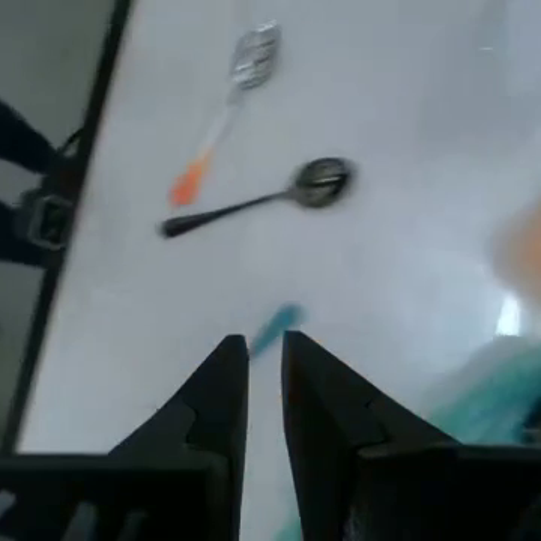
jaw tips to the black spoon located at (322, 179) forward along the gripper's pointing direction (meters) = 0.319
